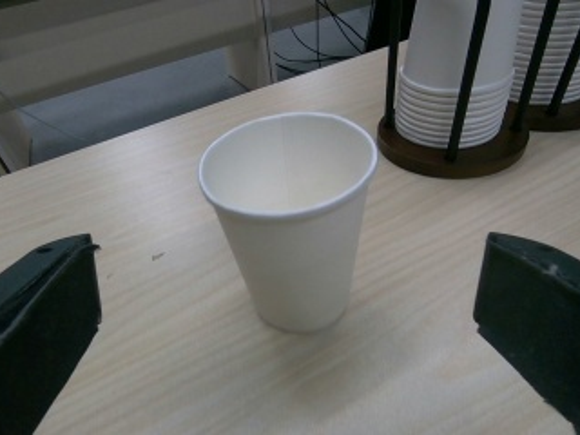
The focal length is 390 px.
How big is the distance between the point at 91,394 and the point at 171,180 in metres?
0.18

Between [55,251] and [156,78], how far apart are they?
2.39m

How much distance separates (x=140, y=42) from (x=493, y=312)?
160.0 centimetres

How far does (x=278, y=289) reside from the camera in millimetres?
176

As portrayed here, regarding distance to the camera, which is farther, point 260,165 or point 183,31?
point 183,31

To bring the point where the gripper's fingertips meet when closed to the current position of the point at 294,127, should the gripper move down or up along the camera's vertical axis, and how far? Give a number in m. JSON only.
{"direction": "up", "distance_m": 0.052}

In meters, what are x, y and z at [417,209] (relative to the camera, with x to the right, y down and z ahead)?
(0.084, -0.005, 0.268)

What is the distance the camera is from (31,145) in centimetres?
165.4

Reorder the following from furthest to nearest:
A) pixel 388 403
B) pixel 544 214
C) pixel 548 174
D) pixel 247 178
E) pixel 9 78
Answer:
pixel 9 78 > pixel 548 174 > pixel 544 214 > pixel 247 178 > pixel 388 403

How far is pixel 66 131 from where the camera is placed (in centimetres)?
179.5

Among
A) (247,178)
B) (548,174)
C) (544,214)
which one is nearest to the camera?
(247,178)

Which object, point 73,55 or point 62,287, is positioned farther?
point 73,55

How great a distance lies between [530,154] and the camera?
1.002ft

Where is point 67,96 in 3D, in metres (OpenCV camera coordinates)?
(-1.255, -0.682, 2.108)

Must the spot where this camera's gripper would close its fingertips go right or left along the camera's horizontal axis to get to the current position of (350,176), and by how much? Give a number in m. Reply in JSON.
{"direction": "right", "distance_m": 0.028}

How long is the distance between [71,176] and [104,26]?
49.70 inches

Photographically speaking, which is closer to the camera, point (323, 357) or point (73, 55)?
point (323, 357)

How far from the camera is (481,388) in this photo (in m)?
0.17

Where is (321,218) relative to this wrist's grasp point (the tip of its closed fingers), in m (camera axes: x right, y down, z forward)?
(0.012, -0.007, 0.029)

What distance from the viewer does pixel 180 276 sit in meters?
0.23

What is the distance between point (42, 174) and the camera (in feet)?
1.12

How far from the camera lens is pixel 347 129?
179 millimetres

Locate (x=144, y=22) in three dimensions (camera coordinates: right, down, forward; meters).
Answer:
(-0.528, -0.704, 1.372)

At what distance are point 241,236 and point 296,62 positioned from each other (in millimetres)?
2085

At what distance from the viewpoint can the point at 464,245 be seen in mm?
240

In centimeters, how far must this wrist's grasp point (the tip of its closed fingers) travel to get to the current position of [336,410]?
9.7

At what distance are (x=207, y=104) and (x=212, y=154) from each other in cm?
181.2
